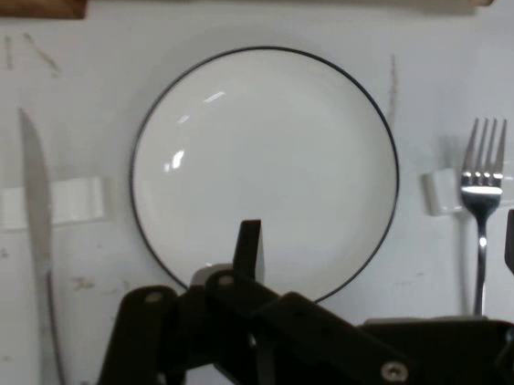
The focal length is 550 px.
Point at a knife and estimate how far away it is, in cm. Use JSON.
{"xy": [36, 221], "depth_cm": 39.4}
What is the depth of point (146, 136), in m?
0.384
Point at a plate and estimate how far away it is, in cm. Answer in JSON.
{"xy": [264, 171], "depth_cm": 40.3}
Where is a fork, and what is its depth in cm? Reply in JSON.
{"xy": [482, 194], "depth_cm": 38.8}
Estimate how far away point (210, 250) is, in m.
0.388
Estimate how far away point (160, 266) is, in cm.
39.8
